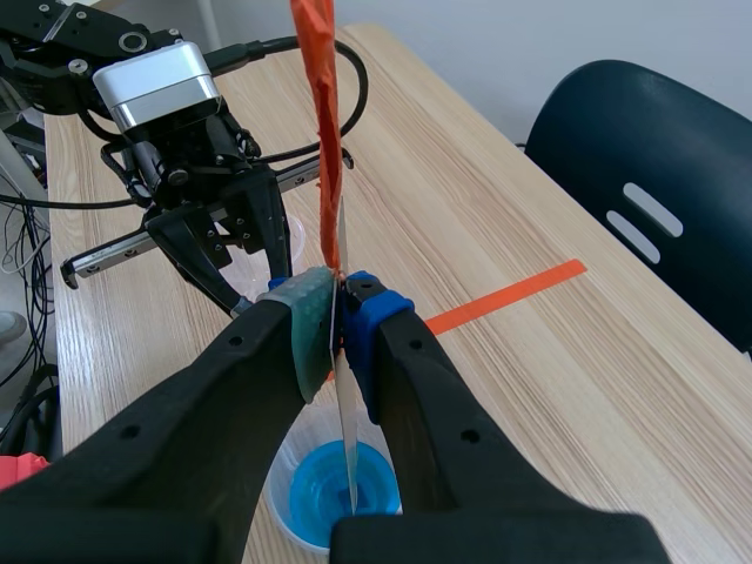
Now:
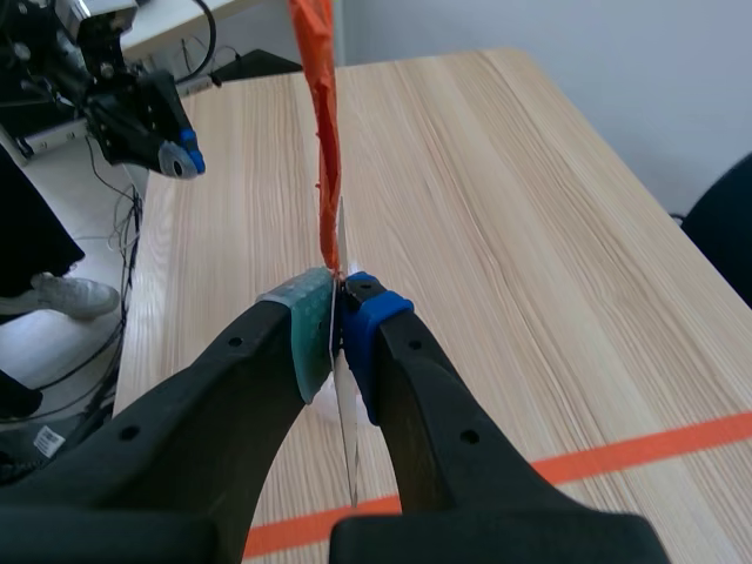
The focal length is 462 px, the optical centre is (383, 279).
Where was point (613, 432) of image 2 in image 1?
[476, 292]
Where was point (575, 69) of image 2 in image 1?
[429, 38]
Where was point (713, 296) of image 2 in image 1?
[541, 188]
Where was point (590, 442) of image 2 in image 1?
[460, 301]
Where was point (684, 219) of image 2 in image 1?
[525, 146]
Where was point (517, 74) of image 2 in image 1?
[375, 43]
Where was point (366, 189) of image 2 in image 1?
hidden
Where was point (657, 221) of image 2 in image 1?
[497, 142]
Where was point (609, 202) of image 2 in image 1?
[459, 133]
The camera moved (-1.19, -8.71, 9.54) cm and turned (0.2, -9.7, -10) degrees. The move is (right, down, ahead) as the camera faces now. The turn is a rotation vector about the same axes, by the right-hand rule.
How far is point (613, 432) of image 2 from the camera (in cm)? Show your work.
In image 1: (476, 292)
Lens distortion: small
Corrected for the turn = (476, 292) rotated by (-0.2, 9.7, 10) degrees = (557, 318)
Disparity in y = 318 − 432 = -114 px
Pixels from centre = 318 − 279 = 39 px
Depth = (focal length × move down − pixels from centre × move ahead) / disparity = (462 × (-8.71) − 39 × 9.54) / (-114) = (-4024.02 − 372.06) / (-114) = -4396.08 / (-114) = 38.6 cm
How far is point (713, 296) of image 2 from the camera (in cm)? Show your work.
In image 1: (541, 188)
Lens distortion: small
Corrected for the turn = (541, 188) rotated by (-0.2, 9.7, 10) degrees = (649, 221)
Disparity in y = 221 − 296 = -75 px
Pixels from centre = 221 − 279 = -58 px
Depth = (focal length × move down − pixels from centre × move ahead) / disparity = (462 × (-8.71) − (-58) × 9.54) / (-75) = (-4024.02 − (-553.32)) / (-75) = -3470.7 / (-75) = 46.3 cm
